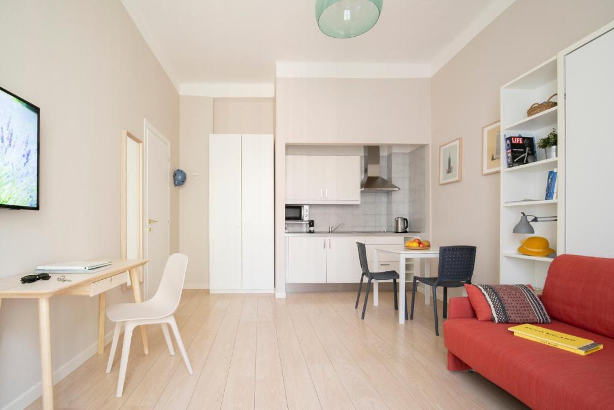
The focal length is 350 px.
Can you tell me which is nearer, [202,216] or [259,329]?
[259,329]

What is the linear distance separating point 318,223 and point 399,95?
2266 millimetres

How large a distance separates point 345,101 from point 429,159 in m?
1.41

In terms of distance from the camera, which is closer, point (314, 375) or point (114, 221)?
point (314, 375)

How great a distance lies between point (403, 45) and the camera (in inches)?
169

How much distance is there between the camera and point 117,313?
2275 millimetres

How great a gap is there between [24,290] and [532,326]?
103 inches

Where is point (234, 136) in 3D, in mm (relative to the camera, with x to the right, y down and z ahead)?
(-1024, -969, 4910)

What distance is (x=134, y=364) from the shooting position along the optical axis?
8.20ft

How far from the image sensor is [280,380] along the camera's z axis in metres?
2.26

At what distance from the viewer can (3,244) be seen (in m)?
1.77

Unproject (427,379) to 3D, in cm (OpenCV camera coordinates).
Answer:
(78, 113, 225)

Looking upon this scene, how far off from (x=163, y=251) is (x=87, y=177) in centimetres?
209

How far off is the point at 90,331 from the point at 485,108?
409 cm

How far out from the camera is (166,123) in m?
4.70

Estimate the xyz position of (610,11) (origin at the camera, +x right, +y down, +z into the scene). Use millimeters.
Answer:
(1956, -1243, 2230)

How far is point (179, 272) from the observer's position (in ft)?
8.24

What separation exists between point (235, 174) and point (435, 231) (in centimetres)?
285

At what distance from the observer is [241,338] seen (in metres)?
3.05

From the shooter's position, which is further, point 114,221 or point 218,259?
point 218,259

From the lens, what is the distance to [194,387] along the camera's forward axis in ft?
7.07

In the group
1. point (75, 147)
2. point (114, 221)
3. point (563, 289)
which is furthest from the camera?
point (114, 221)

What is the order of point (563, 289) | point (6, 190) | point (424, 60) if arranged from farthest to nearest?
point (424, 60), point (563, 289), point (6, 190)
